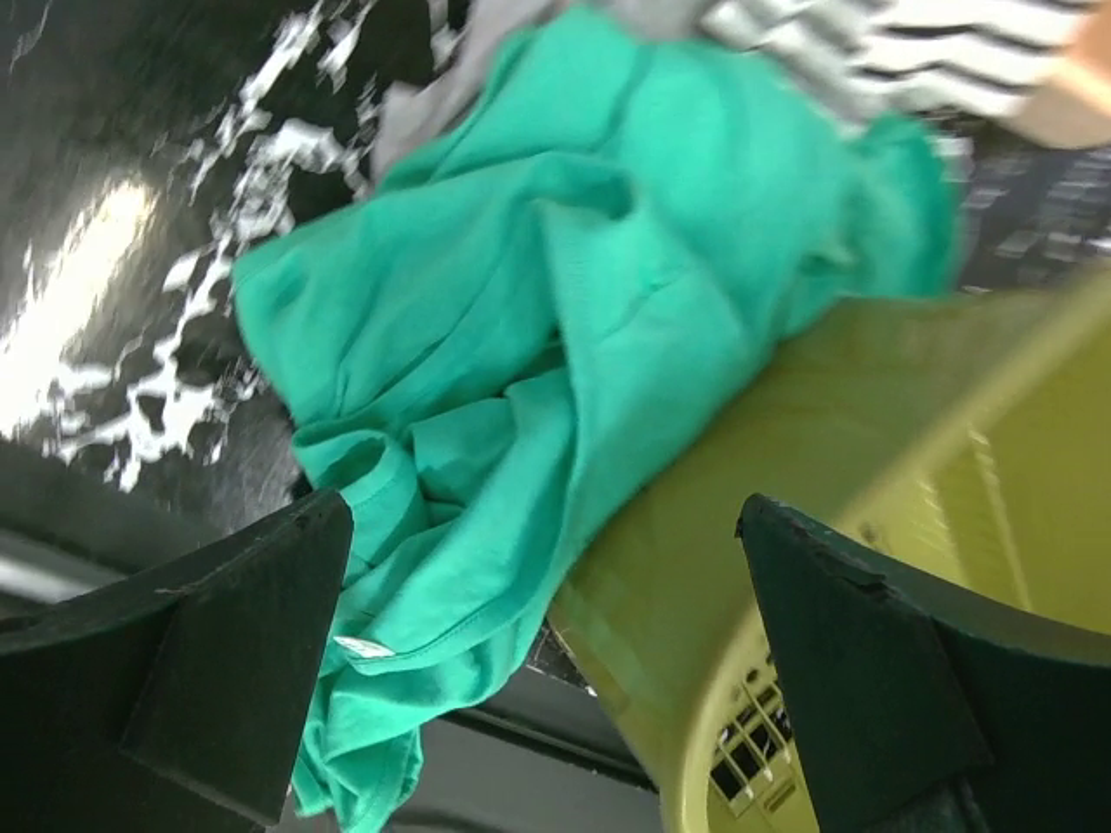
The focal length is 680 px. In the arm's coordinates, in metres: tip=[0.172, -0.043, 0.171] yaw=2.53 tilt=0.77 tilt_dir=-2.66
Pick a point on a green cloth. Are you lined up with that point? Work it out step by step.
Green cloth: pixel (495, 342)
Going straight down, the gripper lands at: (426, 417)
Error right in the picture ≈ 0.026 m
Error up in the picture ≈ 0.028 m
Picture right, in the arm's axes = (cos(yaw), sin(yaw)) = (cos(2.53), sin(2.53)) = (-0.819, 0.574)
Picture up, in the arm's axes = (-sin(yaw), cos(yaw)) = (-0.574, -0.819)
Move = error right × picture right + error up × picture up = 0.026 × (-0.819, 0.574) + 0.028 × (-0.574, -0.819) = (-0.037, -0.008) m
New position = tip + move = (0.172, -0.043) + (-0.037, -0.008) = (0.135, -0.051) m
Distance to move = √((-0.037)² + (-0.008)²) = 0.038 m
Lined up (within 0.02 m)? 0.038 ≥ 0.02, so no
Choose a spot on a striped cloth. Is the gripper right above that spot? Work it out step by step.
Striped cloth: pixel (865, 56)
Going straight down, the gripper lands at: (426, 417)
Error right in the picture ≈ 0.200 m
Error up in the picture ≈ 0.151 m
Picture right, in the arm's axes = (cos(yaw), sin(yaw)) = (cos(2.53), sin(2.53)) = (-0.819, 0.574)
Picture up, in the arm's axes = (-sin(yaw), cos(yaw)) = (-0.574, -0.819)
Move = error right × picture right + error up × picture up = 0.200 × (-0.819, 0.574) + 0.151 × (-0.574, -0.819) = (-0.250, -0.009) m
New position = tip + move = (0.172, -0.043) + (-0.250, -0.009) = (-0.078, -0.052) m
Distance to move = √((-0.250)² + (-0.009)²) = 0.250 m
Lined up (within 0.02 m)? 0.250 ≥ 0.02, so no
